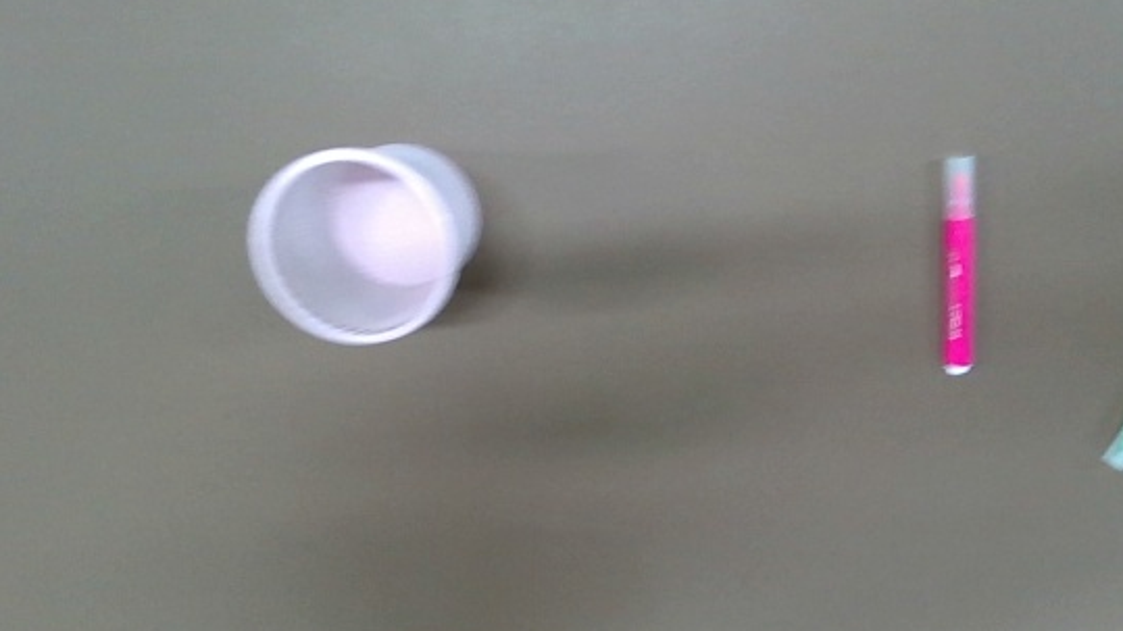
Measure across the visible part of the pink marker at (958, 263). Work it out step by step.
Physical size ≈ 13.2 cm
Edges: (958, 157), (958, 373)
Apparent size = 373 - 157 = 216 px
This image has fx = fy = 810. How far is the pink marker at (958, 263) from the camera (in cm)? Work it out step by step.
Distance from the camera = focal length · physical size / apparent size = 810 · 13.2 / 216 = 49.5 cm
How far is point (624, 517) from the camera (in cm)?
53.0
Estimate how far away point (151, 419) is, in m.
0.49
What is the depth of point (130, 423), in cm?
49.3
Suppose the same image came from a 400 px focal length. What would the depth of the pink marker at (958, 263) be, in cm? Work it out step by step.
Distance from the camera = focal length · physical size / apparent size = 400 · 13.2 / 216 = 24.4 cm
